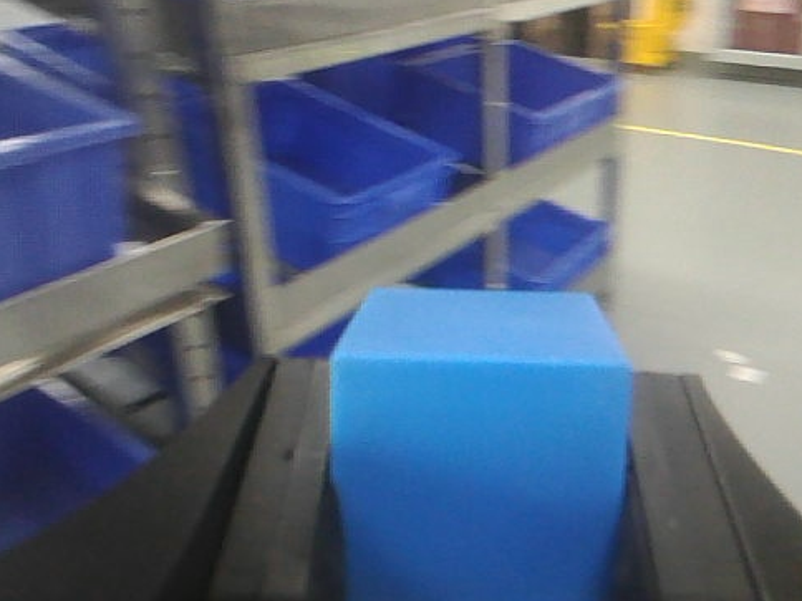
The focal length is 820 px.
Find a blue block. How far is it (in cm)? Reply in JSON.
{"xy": [479, 404], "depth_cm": 9.3}
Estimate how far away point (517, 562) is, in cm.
10.0
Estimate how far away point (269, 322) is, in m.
1.13
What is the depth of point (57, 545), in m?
0.07
